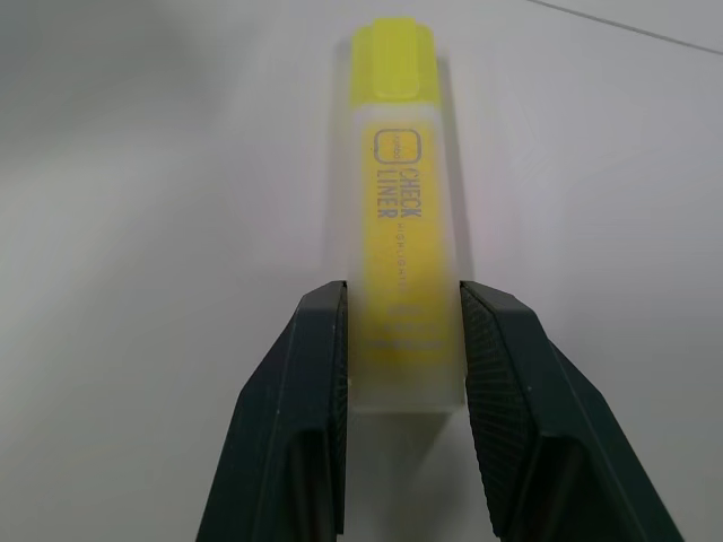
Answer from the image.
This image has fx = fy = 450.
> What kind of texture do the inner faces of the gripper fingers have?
Fine ridges
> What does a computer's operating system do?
It manages the computer's hardware and lets other programs run on it.
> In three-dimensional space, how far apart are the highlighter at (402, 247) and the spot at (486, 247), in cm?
3.1 centimetres
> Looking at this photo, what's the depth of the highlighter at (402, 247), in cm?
9.3 centimetres
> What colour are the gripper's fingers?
The gripper's fingers are a very dark, blackish colour.
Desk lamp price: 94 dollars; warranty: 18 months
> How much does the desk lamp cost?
94 dollars
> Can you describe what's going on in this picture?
Two dark gripper fingers are positioned on either side of a yellow highlighter lying on a pale, smooth surface.
